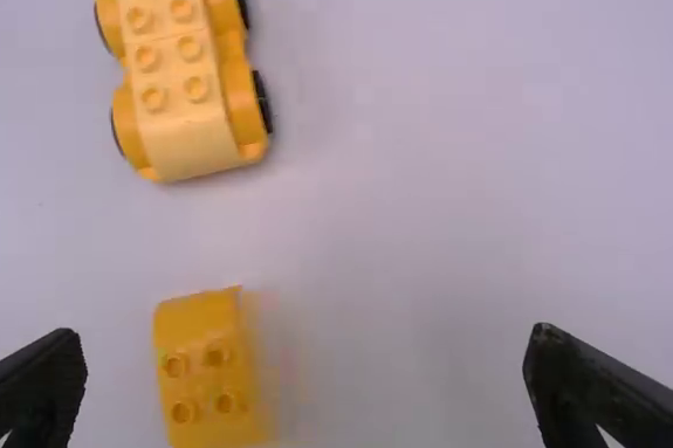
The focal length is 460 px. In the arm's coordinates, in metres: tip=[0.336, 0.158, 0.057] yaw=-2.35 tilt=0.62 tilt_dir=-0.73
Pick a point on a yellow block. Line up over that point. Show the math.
Yellow block: pixel (213, 413)
Where the gripper would land: (313, 308)
Error right in the image ~ -0.034 m
Error up in the image ~ -0.034 m
Image right, in the arm's axes = (cos(yaw), sin(yaw)) = (cos(-2.35), sin(-2.35)) = (-0.703, -0.711)
Image up, in the arm's axes = (-sin(yaw), cos(yaw)) = (0.711, -0.703)
Move = error right * image right + error up * image up = -0.034 * (-0.703, -0.711) + (-0.034) * (0.711, -0.703) = (0.000, 0.048) m
New position = tip + move = (0.336, 0.158) + (0.000, 0.048) = (0.336, 0.206) m
Distance to move = sqrt(0.000**2 + 0.048**2) = 0.048 m
Already lined up (within 0.02 m)? 0.048 >= 0.02, so no
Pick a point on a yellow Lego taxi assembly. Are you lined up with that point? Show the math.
Yellow Lego taxi assembly: pixel (190, 109)
Where the gripper would land: (313, 308)
Error right in the image ~ -0.041 m
Error up in the image ~ 0.073 m
Image right, in the arm's axes = (cos(yaw), sin(yaw)) = (cos(-2.35), sin(-2.35)) = (-0.703, -0.711)
Image up, in the arm's axes = (-sin(yaw), cos(yaw)) = (0.711, -0.703)
Move = error right * image right + error up * image up = -0.041 * (-0.703, -0.711) + 0.073 * (0.711, -0.703) = (0.081, -0.022) m
New position = tip + move = (0.336, 0.158) + (0.081, -0.022) = (0.417, 0.136) m
Distance to move = sqrt(0.081**2 + (-0.022)**2) = 0.084 m
Lined up (within 0.02 m)? 0.084 >= 0.02, so no
